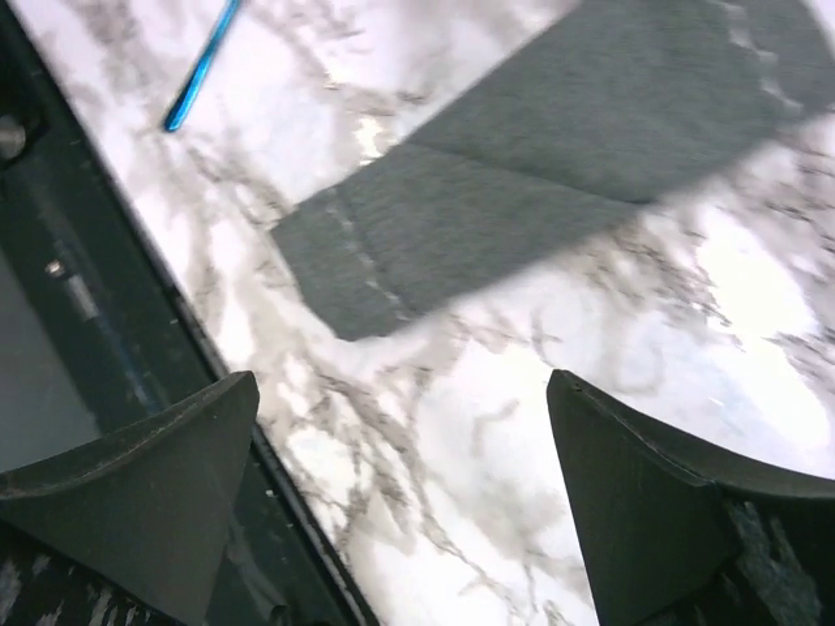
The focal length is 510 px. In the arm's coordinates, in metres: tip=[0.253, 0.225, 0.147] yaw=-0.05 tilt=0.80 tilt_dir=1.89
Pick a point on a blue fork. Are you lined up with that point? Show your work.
Blue fork: pixel (180, 107)
Going straight down, the gripper lands at: (498, 317)
Gap right in the image ≈ -0.207 m
Gap up in the image ≈ 0.129 m
Image right, in the arm's axes = (cos(yaw), sin(yaw)) = (cos(-0.05), sin(-0.05)) = (0.999, -0.050)
Image up, in the arm's axes = (-sin(yaw), cos(yaw)) = (0.050, 0.999)
Move = gap right * image right + gap up * image up = -0.207 * (0.999, -0.050) + 0.129 * (0.050, 0.999) = (-0.200, 0.139) m
New position = tip + move = (0.253, 0.225) + (-0.200, 0.139) = (0.053, 0.364) m
Length of the move = sqrt((-0.200)^2 + 0.139^2) = 0.244 m
Lined up (within 0.02 m)? 0.244 >= 0.02, so no
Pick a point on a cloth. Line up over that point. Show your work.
Cloth: pixel (639, 97)
Going straight down, the gripper lands at: (498, 317)
Gap right in the image ≈ 0.065 m
Gap up in the image ≈ 0.098 m
Image right, in the arm's axes = (cos(yaw), sin(yaw)) = (cos(-0.05), sin(-0.05)) = (0.999, -0.050)
Image up, in the arm's axes = (-sin(yaw), cos(yaw)) = (0.050, 0.999)
Move = gap right * image right + gap up * image up = 0.065 * (0.999, -0.050) + 0.098 * (0.050, 0.999) = (0.070, 0.095) m
New position = tip + move = (0.253, 0.225) + (0.070, 0.095) = (0.323, 0.320) m
Length of the move = sqrt(0.070^2 + 0.095^2) = 0.118 m
Lined up before moving (within 0.02 m)? 0.118 >= 0.02, so no
